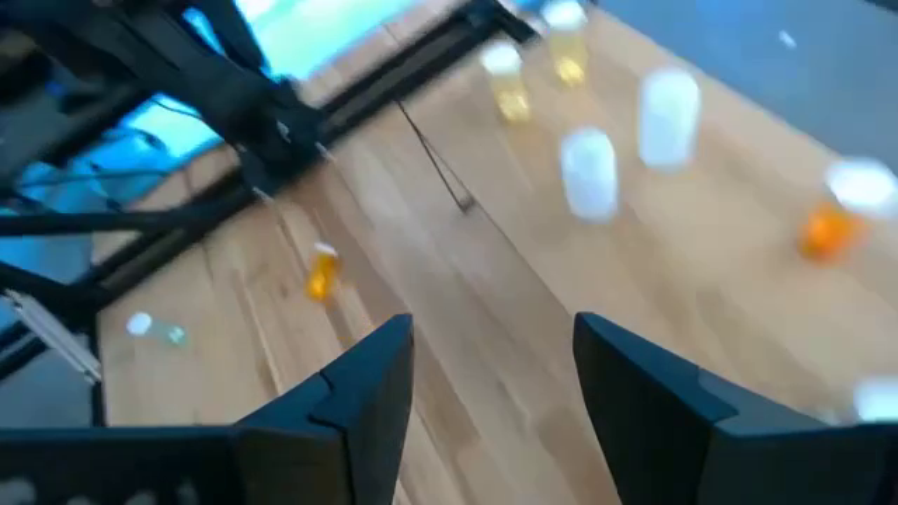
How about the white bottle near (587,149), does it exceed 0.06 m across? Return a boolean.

false

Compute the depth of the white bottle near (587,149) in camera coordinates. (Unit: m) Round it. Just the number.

0.27

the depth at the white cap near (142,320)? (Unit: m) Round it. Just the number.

0.54

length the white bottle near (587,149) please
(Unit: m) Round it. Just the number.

0.06

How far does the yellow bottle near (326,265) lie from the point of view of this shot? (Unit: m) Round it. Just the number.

0.55

